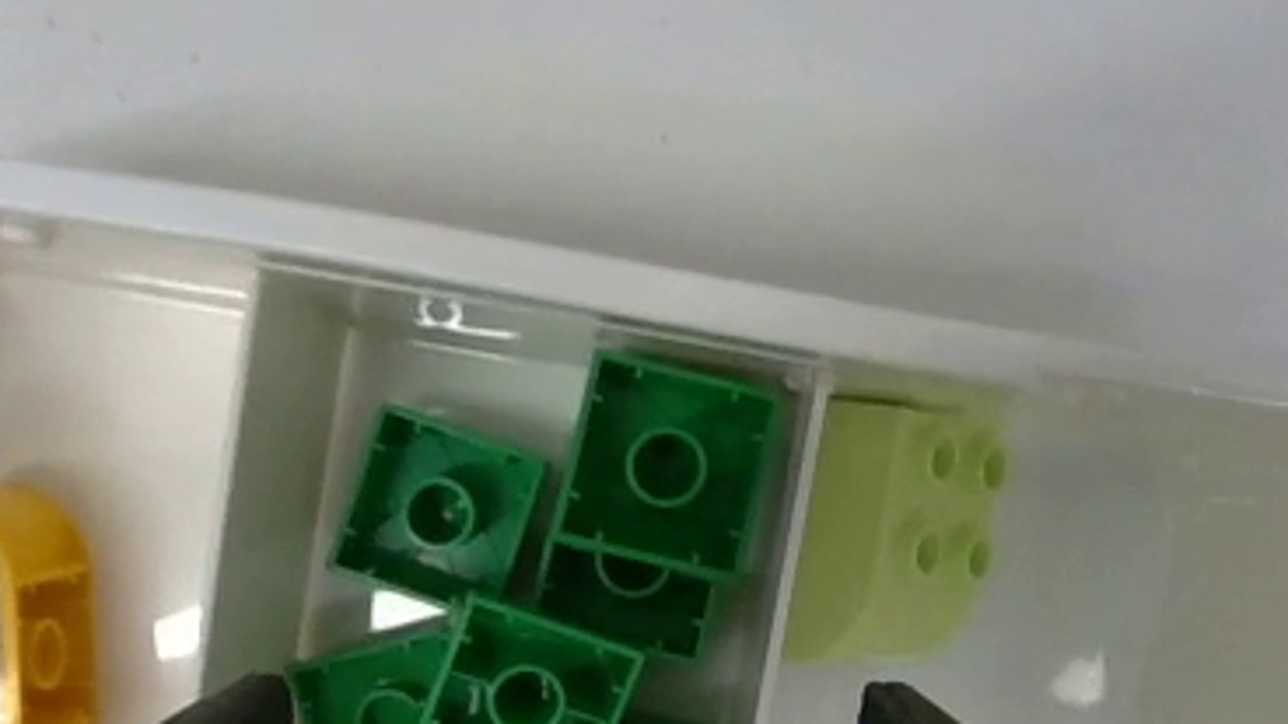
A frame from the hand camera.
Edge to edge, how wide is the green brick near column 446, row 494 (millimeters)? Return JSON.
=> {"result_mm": 32}
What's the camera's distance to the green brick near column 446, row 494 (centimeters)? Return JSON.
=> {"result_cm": 25.0}
